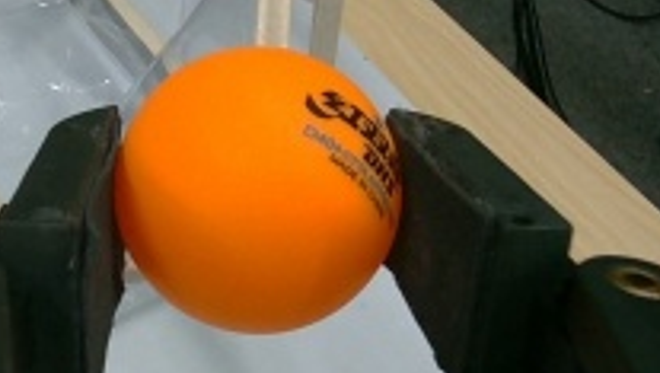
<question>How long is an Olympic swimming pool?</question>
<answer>50 metres</answer>
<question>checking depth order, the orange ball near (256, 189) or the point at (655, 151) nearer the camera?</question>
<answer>The orange ball near (256, 189)</answer>
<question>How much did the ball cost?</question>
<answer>Can't tell from the photo</answer>
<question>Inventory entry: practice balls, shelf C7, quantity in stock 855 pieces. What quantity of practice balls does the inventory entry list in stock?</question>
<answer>The entry lists 855 pieces in stock.</answer>
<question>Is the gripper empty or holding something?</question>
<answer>Holding something</answer>
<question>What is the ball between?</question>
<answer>The two dark gripper jaws</answer>
